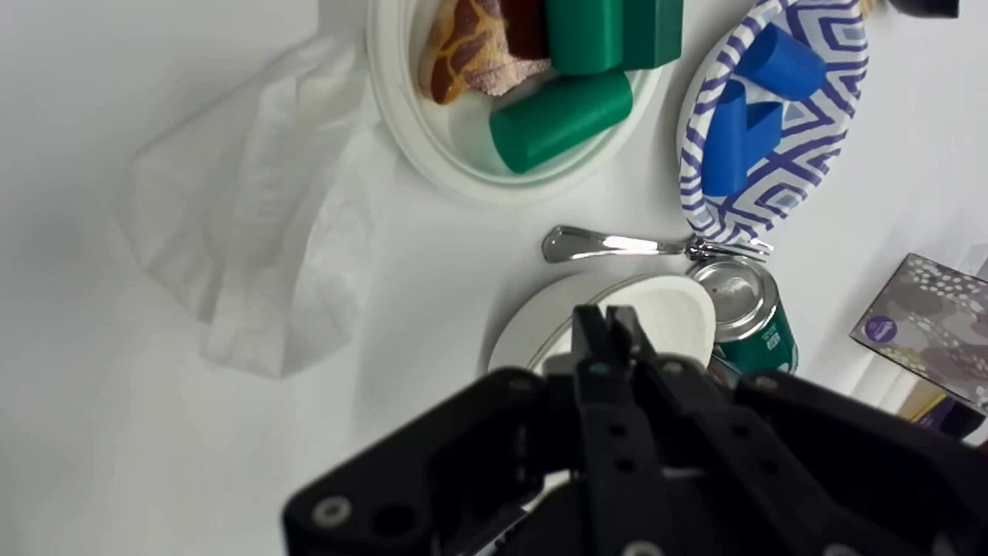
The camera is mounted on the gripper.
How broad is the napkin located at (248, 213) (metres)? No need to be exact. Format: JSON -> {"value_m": 0.10}
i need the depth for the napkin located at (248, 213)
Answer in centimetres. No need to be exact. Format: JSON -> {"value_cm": 19}
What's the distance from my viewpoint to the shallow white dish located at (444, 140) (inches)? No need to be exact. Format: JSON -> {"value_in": 10}
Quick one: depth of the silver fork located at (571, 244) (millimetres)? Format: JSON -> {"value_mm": 328}
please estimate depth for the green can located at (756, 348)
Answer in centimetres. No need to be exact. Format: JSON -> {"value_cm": 40}
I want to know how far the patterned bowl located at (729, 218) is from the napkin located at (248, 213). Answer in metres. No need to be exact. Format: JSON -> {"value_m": 0.30}
